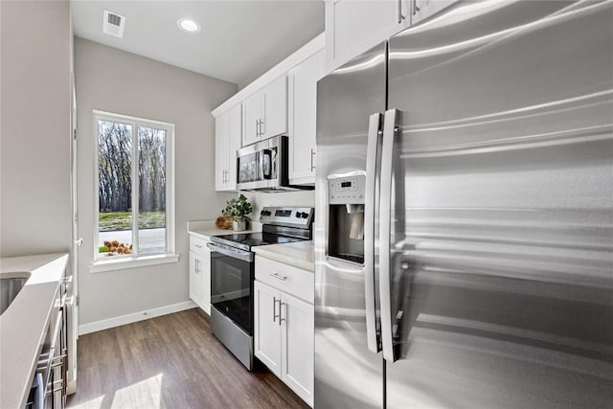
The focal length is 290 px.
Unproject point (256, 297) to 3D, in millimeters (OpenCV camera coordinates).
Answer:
(-363, 670, 2059)

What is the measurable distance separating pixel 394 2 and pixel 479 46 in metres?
0.52

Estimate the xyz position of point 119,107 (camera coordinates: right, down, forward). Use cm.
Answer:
(-191, -98, 290)

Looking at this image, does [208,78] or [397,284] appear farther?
[208,78]

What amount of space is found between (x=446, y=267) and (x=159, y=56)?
135 inches

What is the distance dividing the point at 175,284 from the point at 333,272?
267 centimetres

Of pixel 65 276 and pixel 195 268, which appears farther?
pixel 195 268

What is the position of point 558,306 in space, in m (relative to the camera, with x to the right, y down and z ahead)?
(0.57, 0.23, 0.64)

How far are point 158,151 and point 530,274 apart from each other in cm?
350

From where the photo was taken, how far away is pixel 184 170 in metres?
3.35

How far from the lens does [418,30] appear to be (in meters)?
0.92

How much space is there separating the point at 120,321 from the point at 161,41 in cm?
280

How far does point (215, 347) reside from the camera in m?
2.46

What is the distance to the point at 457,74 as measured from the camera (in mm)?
822

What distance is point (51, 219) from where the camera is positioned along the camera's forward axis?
173 centimetres

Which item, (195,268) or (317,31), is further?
(195,268)

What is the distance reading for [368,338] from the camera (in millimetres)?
1042

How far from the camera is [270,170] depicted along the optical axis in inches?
95.4

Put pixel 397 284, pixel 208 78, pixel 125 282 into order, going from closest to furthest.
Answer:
pixel 397 284, pixel 125 282, pixel 208 78

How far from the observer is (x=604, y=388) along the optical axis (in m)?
0.59

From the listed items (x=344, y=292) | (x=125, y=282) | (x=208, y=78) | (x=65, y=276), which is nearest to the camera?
(x=344, y=292)

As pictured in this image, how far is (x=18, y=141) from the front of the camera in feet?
5.39

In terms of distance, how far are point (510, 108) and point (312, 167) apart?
4.65ft
